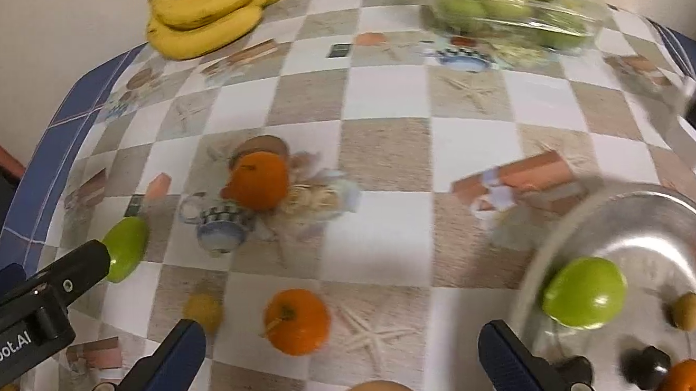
1. If a crop mistakenly cut the green fruit at [585, 292] out of the photo, which half was kept, right or left?
Left.
2. From the camera's spot, on which side of the orange at [297, 327] should I tell someone to look for the green fruit at [585, 292], left or right?
Right.
